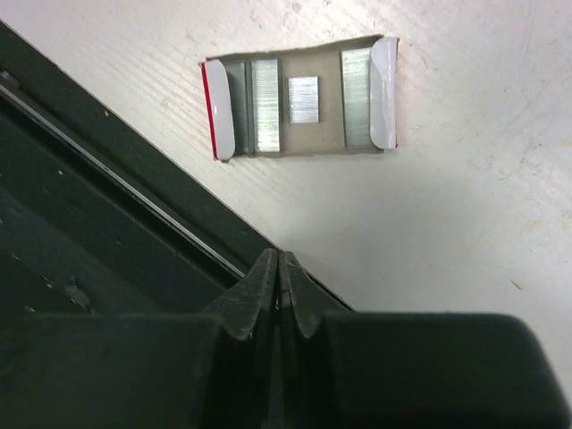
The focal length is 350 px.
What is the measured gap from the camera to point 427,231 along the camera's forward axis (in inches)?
5.71

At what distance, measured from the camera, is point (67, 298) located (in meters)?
0.186

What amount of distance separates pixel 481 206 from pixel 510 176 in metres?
0.015

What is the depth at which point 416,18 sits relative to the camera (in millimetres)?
124

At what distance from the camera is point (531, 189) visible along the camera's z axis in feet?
0.438

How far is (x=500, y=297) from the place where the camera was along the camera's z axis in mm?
148

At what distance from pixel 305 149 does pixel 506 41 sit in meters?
0.080

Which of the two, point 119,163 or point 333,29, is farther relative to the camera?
point 119,163

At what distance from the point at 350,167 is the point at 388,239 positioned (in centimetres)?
3.5

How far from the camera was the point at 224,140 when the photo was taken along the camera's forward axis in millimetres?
139

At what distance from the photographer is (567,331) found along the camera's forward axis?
14.7cm

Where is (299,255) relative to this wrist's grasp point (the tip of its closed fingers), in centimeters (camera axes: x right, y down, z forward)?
(1.0, 0.0, 0.8)

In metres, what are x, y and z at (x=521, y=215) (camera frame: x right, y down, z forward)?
(0.093, 0.001, 0.137)

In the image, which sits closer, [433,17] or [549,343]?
[433,17]

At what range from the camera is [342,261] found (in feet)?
0.509

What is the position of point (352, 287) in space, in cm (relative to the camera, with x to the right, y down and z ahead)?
(3.1, 3.3, 15.8)

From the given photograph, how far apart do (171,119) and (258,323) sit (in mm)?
105

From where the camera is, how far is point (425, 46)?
0.413ft

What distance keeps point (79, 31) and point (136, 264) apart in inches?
4.17

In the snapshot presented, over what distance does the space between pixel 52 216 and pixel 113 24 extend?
9.7cm

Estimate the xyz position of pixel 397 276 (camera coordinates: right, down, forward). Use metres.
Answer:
(0.049, 0.028, 0.153)

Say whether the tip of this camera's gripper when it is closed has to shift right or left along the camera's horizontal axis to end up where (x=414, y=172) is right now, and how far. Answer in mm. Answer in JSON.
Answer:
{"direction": "right", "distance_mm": 54}

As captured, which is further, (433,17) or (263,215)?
(263,215)

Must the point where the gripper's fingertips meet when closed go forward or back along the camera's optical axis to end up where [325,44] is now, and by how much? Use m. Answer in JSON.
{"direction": "back", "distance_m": 0.019}

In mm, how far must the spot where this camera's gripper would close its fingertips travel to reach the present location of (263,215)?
20
